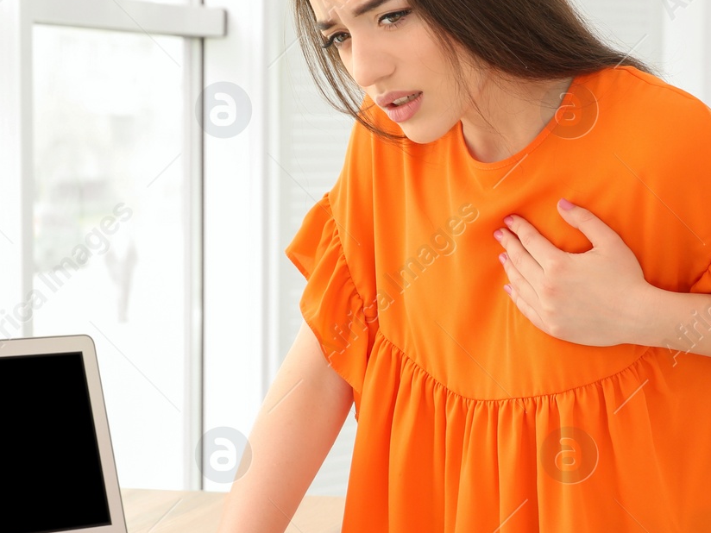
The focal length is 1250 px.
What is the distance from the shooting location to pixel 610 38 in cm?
117

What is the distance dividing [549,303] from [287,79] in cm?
168

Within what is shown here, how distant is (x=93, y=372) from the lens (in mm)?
1357

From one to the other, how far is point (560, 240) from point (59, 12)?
1234 millimetres

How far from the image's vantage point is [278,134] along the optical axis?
2.56m

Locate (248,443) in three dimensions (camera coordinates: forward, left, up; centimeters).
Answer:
(110, 9, -16)

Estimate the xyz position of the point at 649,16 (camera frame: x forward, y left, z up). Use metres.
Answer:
(3.24, -0.76, 0.65)

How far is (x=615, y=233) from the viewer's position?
0.96 metres

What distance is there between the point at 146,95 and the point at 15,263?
70cm

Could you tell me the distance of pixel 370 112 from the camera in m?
1.09

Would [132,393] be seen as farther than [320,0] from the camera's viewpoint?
Yes

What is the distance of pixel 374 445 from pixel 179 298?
155 cm

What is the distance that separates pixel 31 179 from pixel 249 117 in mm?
807

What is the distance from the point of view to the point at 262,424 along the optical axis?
1.10m

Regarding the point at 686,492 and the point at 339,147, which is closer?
the point at 686,492

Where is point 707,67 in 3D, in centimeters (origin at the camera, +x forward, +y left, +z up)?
(361, -102, 58)

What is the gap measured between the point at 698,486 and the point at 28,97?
3.86 ft

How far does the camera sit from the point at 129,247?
2.36 meters

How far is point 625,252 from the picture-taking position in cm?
95

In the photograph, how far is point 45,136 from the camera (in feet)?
6.75

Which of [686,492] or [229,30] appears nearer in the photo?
[686,492]
